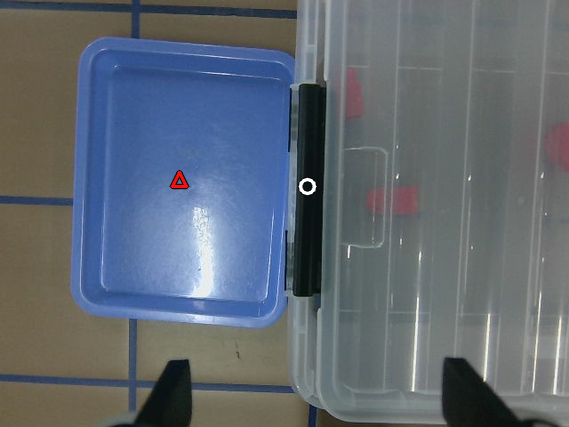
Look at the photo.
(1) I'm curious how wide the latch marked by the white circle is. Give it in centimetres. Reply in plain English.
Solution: Side to side, the width of the latch marked by the white circle is about 2.8 cm.
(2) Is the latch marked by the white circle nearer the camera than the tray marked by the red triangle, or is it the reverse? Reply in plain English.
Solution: For the latch marked by the white circle versus the tray marked by the red triangle, closer to the camera is the latch.
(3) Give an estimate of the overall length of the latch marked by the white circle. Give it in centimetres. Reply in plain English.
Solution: In the real world, the longest dimension of the latch marked by the white circle is about 17.7 cm.
